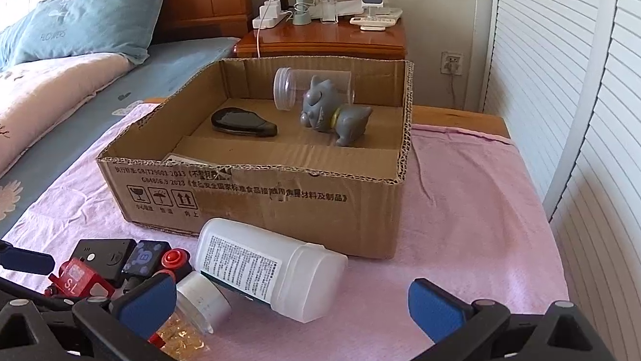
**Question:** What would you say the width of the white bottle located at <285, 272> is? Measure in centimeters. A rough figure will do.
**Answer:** 4 centimeters

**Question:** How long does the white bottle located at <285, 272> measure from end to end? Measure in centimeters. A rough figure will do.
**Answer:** 9 centimeters

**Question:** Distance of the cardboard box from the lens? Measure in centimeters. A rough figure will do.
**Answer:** 24 centimeters

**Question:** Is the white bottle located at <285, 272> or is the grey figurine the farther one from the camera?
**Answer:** the grey figurine

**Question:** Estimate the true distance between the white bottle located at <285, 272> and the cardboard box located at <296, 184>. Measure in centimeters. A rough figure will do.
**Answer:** 6 centimeters

